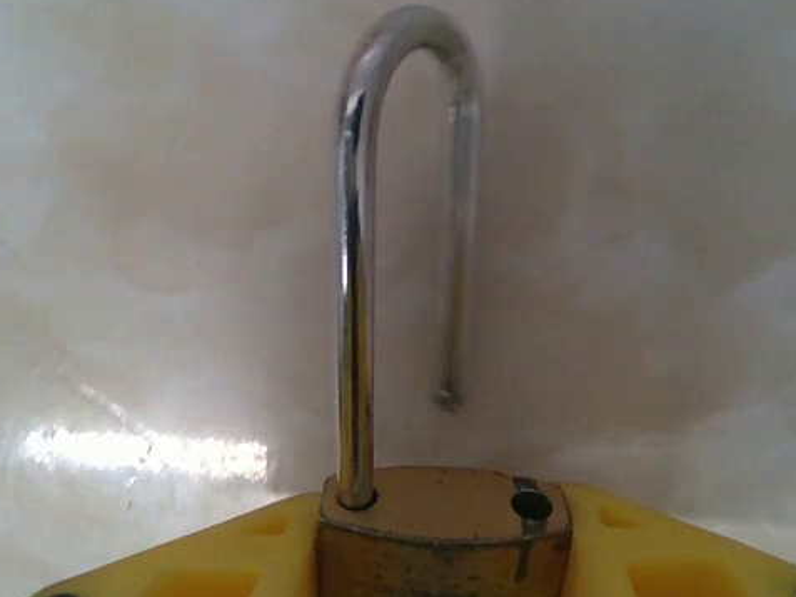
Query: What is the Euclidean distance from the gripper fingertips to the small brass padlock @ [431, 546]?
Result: Roughly 0.019 metres
